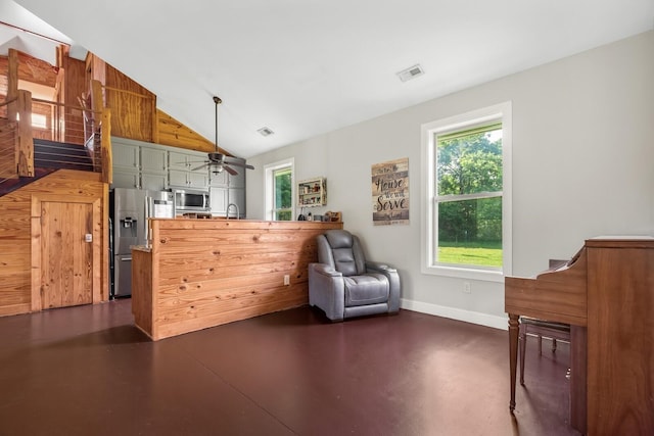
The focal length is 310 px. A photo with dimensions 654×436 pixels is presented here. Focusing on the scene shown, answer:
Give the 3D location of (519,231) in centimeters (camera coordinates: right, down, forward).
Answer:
(197, 14, 321)

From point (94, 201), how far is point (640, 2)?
6300mm

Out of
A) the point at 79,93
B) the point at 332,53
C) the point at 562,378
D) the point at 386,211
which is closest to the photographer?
the point at 562,378

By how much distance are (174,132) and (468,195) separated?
5473 millimetres

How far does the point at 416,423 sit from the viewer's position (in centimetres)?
172

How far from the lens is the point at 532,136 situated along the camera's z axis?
314cm

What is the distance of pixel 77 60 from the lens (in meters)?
6.42

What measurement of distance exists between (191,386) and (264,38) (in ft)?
11.2

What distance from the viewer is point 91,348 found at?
2855mm

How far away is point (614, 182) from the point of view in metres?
2.70

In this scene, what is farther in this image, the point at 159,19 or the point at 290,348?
the point at 159,19

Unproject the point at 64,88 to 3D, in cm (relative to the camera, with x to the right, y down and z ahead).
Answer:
(-521, -258, 626)

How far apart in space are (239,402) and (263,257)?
2171mm

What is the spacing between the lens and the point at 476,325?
344 centimetres

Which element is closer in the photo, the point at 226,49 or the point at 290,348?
the point at 290,348

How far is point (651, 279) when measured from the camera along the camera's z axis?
139cm

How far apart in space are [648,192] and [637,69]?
1031 mm

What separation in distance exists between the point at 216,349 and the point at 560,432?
2501 millimetres

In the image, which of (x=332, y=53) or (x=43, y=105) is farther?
(x=43, y=105)

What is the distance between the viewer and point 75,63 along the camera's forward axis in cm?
639

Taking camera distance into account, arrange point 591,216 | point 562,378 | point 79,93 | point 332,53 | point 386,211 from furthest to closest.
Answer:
point 79,93
point 386,211
point 332,53
point 591,216
point 562,378

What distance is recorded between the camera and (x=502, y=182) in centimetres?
340

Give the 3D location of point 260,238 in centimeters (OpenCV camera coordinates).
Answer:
(-84, 26, 396)
